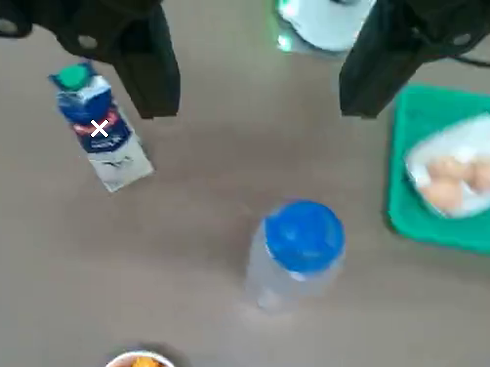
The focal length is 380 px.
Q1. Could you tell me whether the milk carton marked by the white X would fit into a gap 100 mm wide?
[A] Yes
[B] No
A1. [A]

